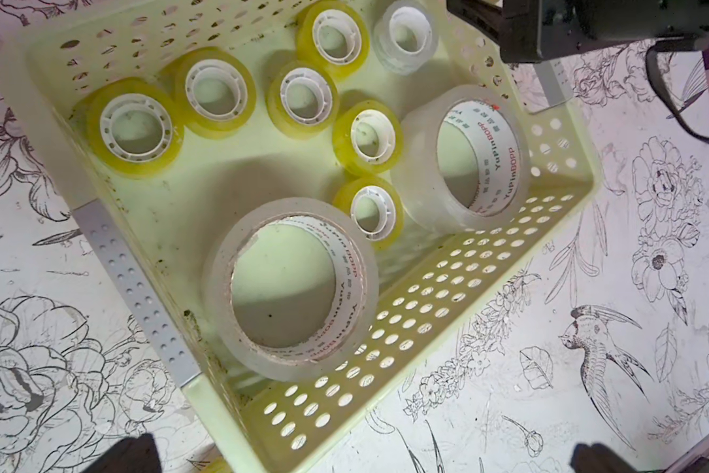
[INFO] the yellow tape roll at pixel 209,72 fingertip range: 23.7cm
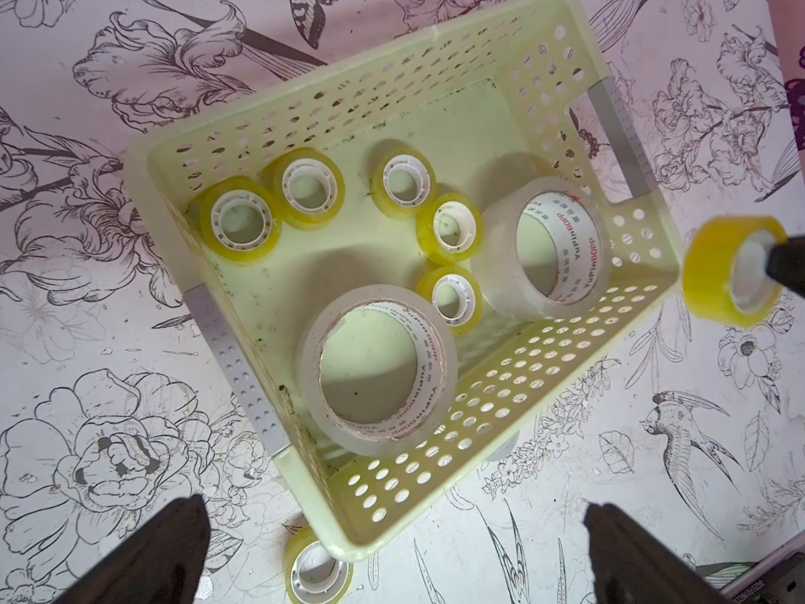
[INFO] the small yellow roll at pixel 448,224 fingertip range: 24.3cm
